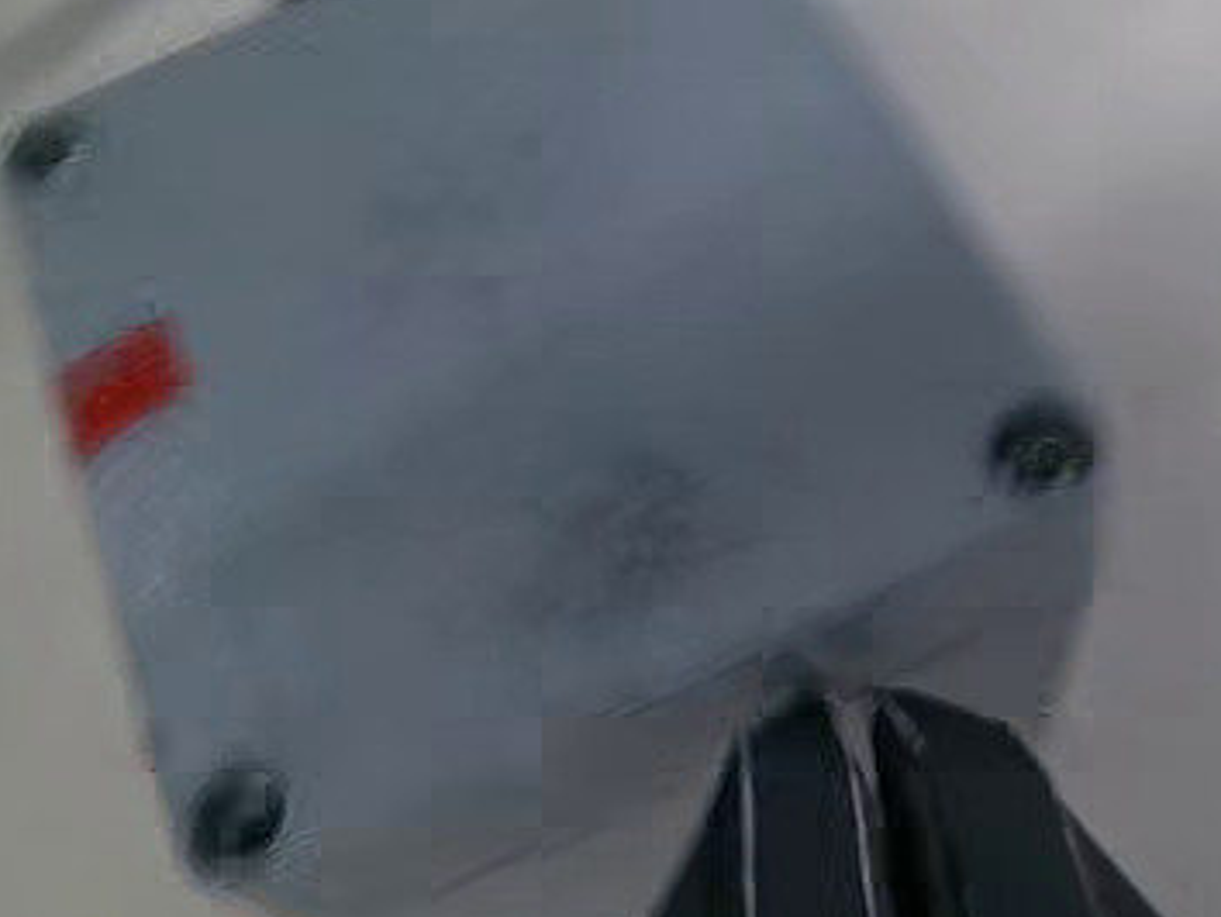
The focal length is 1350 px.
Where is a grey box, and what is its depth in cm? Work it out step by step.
Pixel: (536, 349)
Opposite edges: (122, 615), (964, 234)
Size in pixels = √((964 - 122)² + (615 - 234)²) = 924 px
True size ≈ 6.5 cm
Depth = focal length × true size / size in pixels = 1350 × 6.5 / 924 = 9.5 cm
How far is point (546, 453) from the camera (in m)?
0.09
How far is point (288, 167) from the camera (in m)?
0.11
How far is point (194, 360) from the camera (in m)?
0.10
